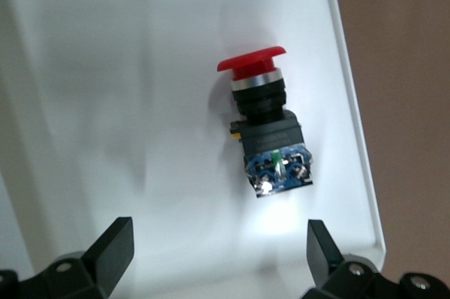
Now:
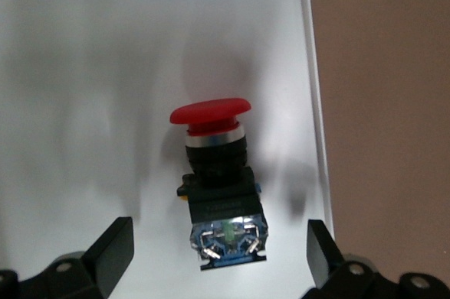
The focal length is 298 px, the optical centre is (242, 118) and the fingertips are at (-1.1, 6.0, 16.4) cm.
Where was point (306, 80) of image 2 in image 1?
[331, 27]
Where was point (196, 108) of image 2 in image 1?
[239, 57]
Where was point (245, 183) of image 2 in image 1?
[288, 119]
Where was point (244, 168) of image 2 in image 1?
[285, 110]
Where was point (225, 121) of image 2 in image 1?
[265, 64]
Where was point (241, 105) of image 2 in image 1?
[277, 49]
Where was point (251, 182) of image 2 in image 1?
[293, 117]
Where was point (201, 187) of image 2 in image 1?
[250, 125]
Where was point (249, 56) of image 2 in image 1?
[279, 11]
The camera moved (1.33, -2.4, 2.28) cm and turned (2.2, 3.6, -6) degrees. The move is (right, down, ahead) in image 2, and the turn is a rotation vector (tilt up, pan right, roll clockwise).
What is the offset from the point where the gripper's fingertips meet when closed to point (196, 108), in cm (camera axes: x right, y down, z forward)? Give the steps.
Same point in image 1: (239, 57)
Lens distortion: small
Without the rotation = (239, 57) rotated by (-2.2, -3.6, 6) degrees = (226, 68)
Shift in y = 68 - 108 = -40 px
Pixels from centre = 68 - 118 = -50 px
Depth = (focal length · move down - pixels from centre · move ahead) / shift = (298 · (-2.4) - (-50) · 2.28) / (-40) = (-715.2 - (-114)) / (-40) = -601.2 / (-40) = 15.0 cm
Right of the camera = (x - centre x) · depth / focal length = (196 - 242) · 15.0 / 298 = -2.3 cm
Down from the camera = (y - centre y) · depth / focal length = (108 - 118) · 15.0 / 298 = -0.5 cm
From the fingertips = (right, down, depth) - fingertips = (-2.3, -0.5, 15.0) - (-1.1, 6.0, 16.4) = (-1.2, -6.5, -1.4) cm
Would closing now pinch that exact spot? no
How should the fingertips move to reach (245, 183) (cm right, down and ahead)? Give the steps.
Same point in image 1: (288, 119)
Lens distortion: small
Without the rotation = (288, 119) rotated by (-2.2, -3.6, 6) degrees = (268, 134)
Shift in y = 134 - 183 = -49 px
Pixels from centre = 134 - 118 = 16 px
Depth = (focal length · move down - pixels from centre · move ahead) / shift = (298 · (-2.4) - 16 · 2.28) / (-49) = (-715.2 - 36.48) / (-49) = -751.68 / (-49) = 15.3 cm
Right of the camera = (x - centre x) · depth / focal length = (245 - 242) · 15.3 / 298 = 0.2 cm
Down from the camera = (y - centre y) · depth / focal length = (183 - 118) · 15.3 / 298 = 3.3 cm
From the fingertips = (right, down, depth) - fingertips = (0.2, 3.3, 15.3) - (-1.1, 6.0, 16.4) = (1.3, -2.7, -1.1) cm
Would closing now pinch that exact spot? no
